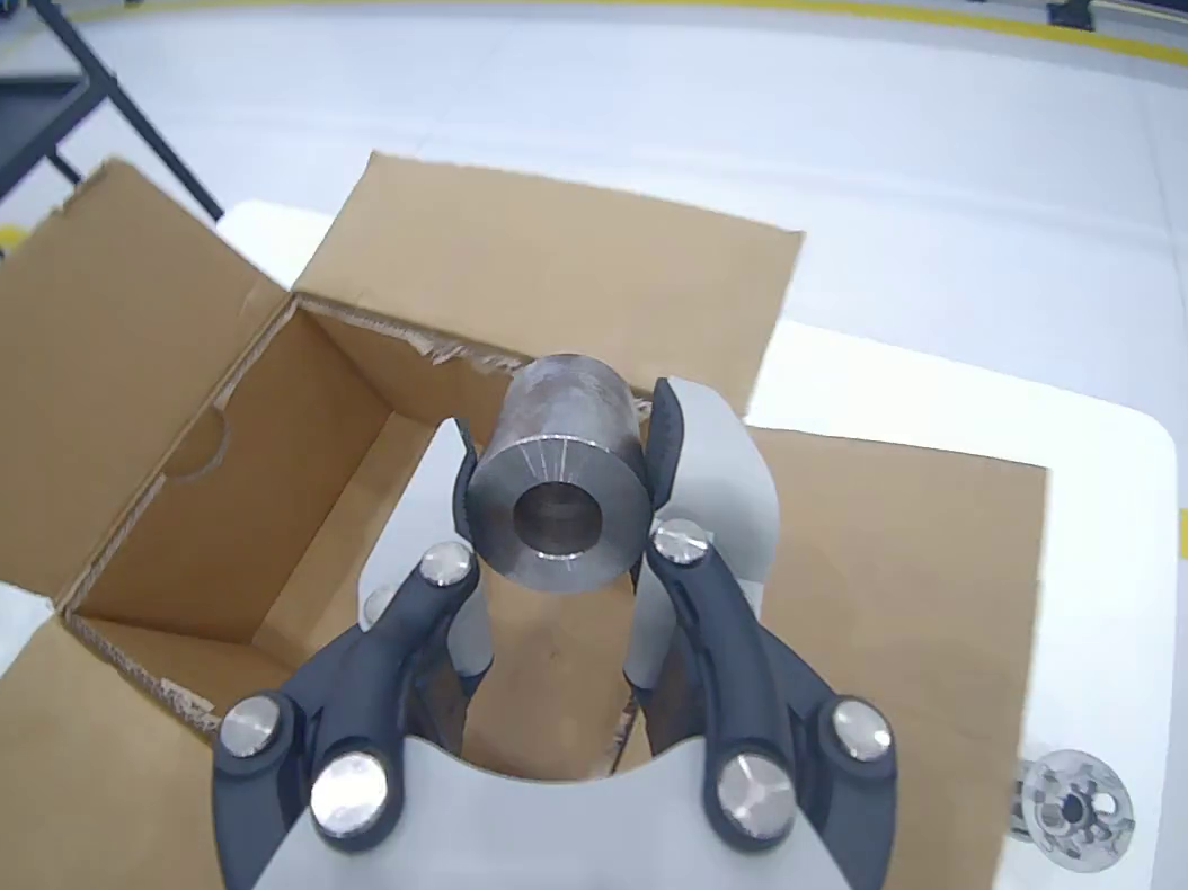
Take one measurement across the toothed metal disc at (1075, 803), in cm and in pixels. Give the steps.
Physical span ≈ 5.6 cm
Edge pixels: (1067, 869), (1082, 753)
Apparent span = √((1082 - 1067)² + (869 - 753)²) = 117 px
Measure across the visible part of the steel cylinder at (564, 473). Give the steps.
Physical span ≈ 3.3 cm
Edge pixels: (469, 486), (643, 463)
Apparent span = √((643 - 469)² + (486 - 463)²) = 176 px
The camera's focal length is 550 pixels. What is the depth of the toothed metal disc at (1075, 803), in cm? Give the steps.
Distance = focal length · physical span / apparent span = 550 · 5.6 / 117 = 26.3 cm
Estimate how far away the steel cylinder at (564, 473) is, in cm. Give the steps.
Distance = focal length · physical span / apparent span = 550 · 3.3 / 176 = 10.3 cm
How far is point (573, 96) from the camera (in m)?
1.750
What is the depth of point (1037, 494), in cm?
20.2
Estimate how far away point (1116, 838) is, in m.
0.242
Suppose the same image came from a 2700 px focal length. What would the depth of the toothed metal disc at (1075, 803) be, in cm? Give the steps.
Distance = focal length · physical span / apparent span = 2700 · 5.6 / 117 = 129.2 cm
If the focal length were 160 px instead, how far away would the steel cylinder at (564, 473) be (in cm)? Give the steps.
Distance = focal length · physical span / apparent span = 160 · 3.3 / 176 = 3.0 cm
